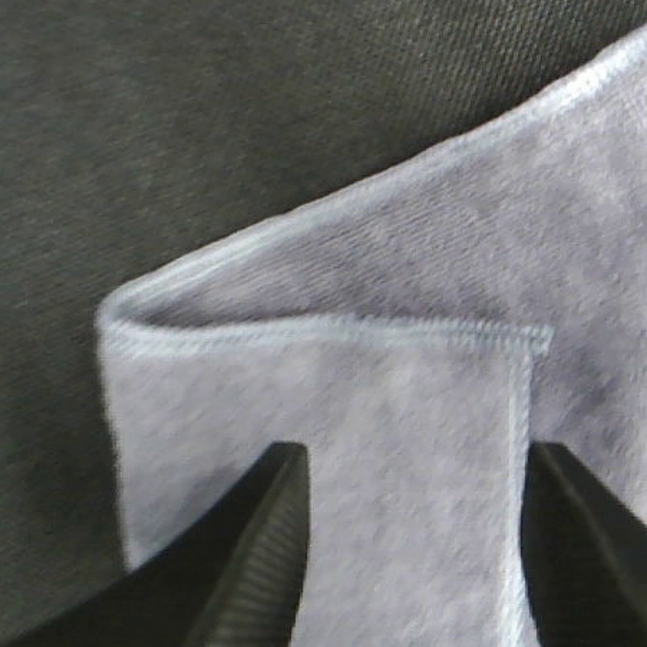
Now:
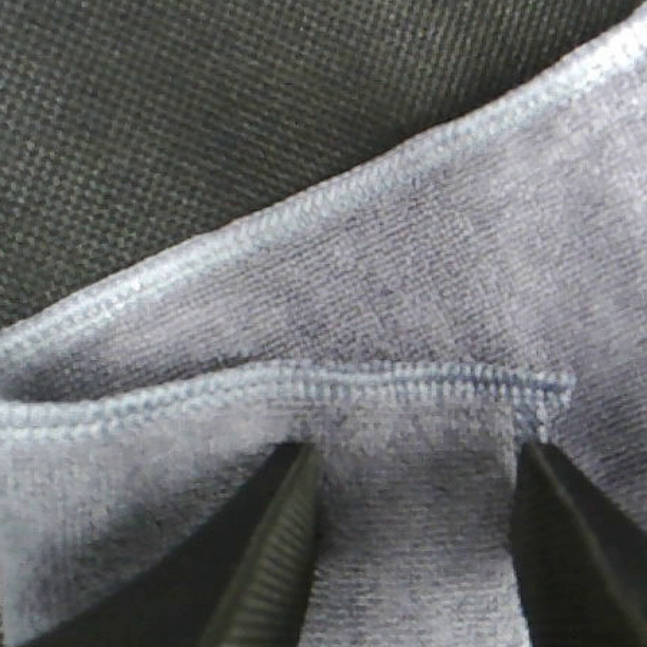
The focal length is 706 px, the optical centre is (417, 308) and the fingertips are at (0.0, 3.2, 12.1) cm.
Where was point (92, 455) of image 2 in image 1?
[189, 372]
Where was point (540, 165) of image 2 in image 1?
[527, 168]
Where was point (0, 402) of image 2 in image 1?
[130, 327]
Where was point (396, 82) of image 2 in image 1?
[423, 104]
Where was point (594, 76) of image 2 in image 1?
[566, 102]
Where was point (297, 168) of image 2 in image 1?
[346, 167]
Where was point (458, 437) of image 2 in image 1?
[463, 376]
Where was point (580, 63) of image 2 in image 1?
[556, 93]
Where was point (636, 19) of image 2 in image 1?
[597, 61]
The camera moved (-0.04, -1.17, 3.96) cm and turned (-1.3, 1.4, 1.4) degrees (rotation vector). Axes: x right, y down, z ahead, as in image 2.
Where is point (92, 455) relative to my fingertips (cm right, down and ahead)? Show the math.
Match in image 1: (189, 372)
Lens distortion: small
Corrected for the turn = (189, 372) rotated by (1.3, -1.4, -1.4) degrees = (172, 362)
Shift in y = 362 − 455 = -93 px
Pixels from centre = 362 − 308 = 54 px
Depth = (focal length × move down − pixels from centre × move ahead) ÷ shift = (706 × (-1.17) − 54 × 3.96) ÷ (-93) = (-826.02 − 213.84) ÷ (-93) = -1039.86 ÷ (-93) = 11.2 cm
Right of the camera = (x − centre x) × depth ÷ focal length = (92 − 417) × 11.2 ÷ 706 = -5.2 cm
Down from the camera = (y − centre y) × depth ÷ focal length = (455 − 308) × 11.2 ÷ 706 = 2.3 cm
Offset = (right, down, depth) − fingertips = (-5.2, 2.3, 11.2) − (0.0, 3.2, 12.1) = (-5.2, -0.9, -0.9) cm
Between the fingers? no
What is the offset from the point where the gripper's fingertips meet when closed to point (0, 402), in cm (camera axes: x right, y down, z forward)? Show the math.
Match in image 1: (130, 327)
Lens distortion: small
Corrected for the turn = (130, 327) rotated by (1.3, -1.4, -1.4) degrees = (110, 318)
Shift in x = 110 − 0 = 110 px
Pixels from centre = 110 − 417 = -307 px
Depth = (focal length × move right − pixels from centre × move ahead) ÷ shift = (706 × (-0.04) − (-307) × 3.96) ÷ 110 = (-28.24 − (-1215.72)) ÷ 110 = 1187.48 ÷ 110 = 10.8 cm
Right of the camera = (x − centre x) × depth ÷ focal length = (0 − 417) × 10.8 ÷ 706 = -6.4 cm
Down from the camera = (y − centre y) × depth ÷ focal length = (402 − 308) × 10.8 ÷ 706 = 1.4 cm
Offset = (right, down, depth) − fingertips = (-6.4, 1.4, 10.8) − (0.0, 3.2, 12.1) = (-6.4, -1.8, -1.3) cm
Between the fingers? no
